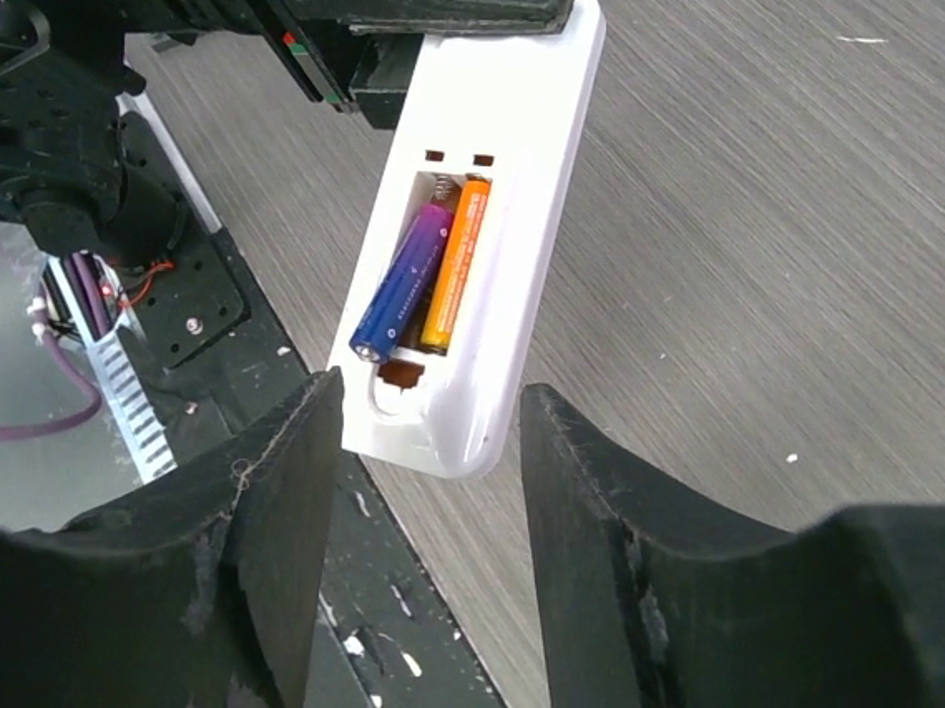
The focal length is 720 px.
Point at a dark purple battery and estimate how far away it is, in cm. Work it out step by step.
Position in the image: (411, 275)
Edges: (365, 359), (445, 208)
Size in the image = √((445 - 365)² + (359 - 208)²) = 171 px
Physical size ≈ 4.3 cm
Distance = focal length · physical size / size in the image = 720 · 4.3 / 171 = 18.1 cm
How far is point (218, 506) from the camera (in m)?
0.079
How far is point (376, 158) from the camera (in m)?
0.473
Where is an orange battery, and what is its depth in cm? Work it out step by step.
Position in the image: (435, 338)
Edges: (432, 351), (477, 178)
Size in the image = √((477 - 432)² + (351 - 178)²) = 179 px
Physical size ≈ 4.5 cm
Distance = focal length · physical size / size in the image = 720 · 4.5 / 179 = 18.1 cm
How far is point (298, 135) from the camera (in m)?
0.496
